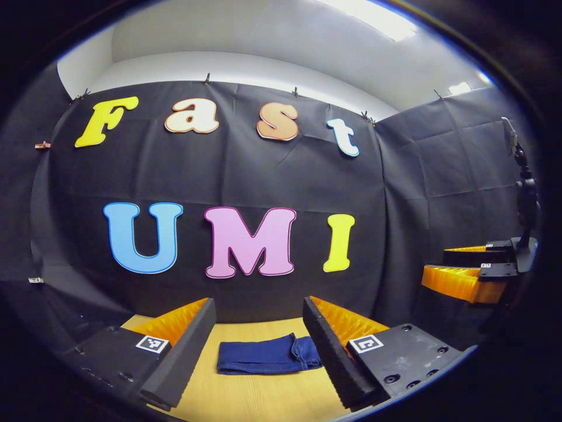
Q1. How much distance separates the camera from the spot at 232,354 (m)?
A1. about 0.467 m

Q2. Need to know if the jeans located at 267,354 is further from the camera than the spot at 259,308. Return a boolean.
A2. false

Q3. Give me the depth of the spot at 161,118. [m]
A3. about 0.562 m

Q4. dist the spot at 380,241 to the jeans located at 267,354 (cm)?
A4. about 83.0 cm

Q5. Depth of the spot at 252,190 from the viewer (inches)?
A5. about 26.9 in

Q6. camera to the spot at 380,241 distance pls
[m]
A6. about 0.920 m

